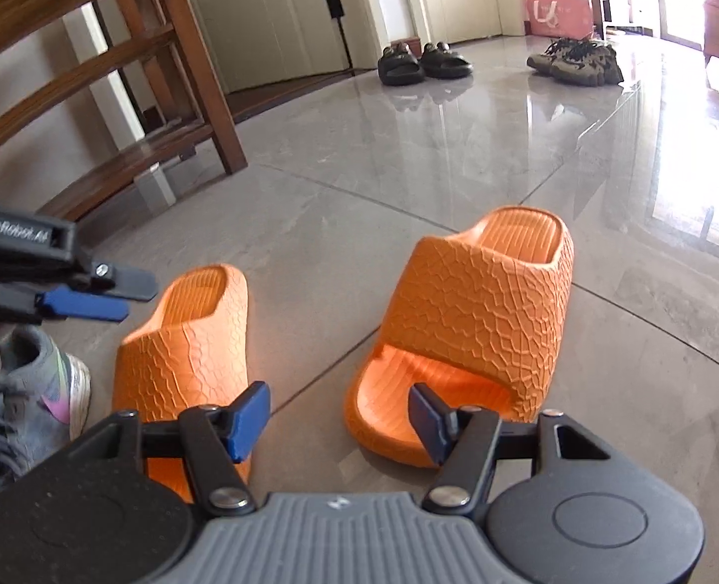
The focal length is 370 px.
- point (346, 34) depth from viewpoint (millimeters): 1013
- camera-nearest of point (551, 32) and point (276, 246): point (276, 246)
- nearer the camera, point (503, 428) or point (506, 473): point (503, 428)
